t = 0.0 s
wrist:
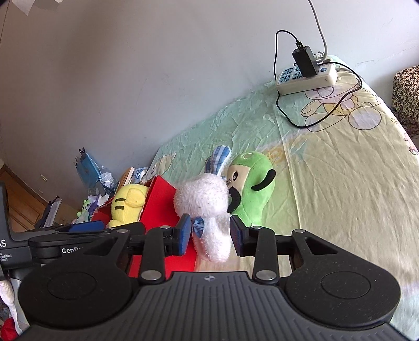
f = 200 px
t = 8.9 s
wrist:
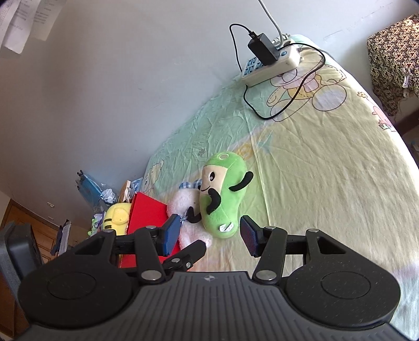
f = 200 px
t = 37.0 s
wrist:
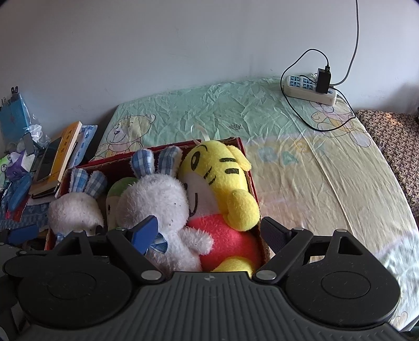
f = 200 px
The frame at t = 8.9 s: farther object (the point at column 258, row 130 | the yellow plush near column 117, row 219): The point at column 258, row 130.
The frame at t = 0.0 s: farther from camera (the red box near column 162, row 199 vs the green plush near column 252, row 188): The red box.
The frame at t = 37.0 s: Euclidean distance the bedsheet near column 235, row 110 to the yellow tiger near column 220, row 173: 35cm.
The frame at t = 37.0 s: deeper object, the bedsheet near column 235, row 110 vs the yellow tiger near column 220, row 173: The bedsheet.
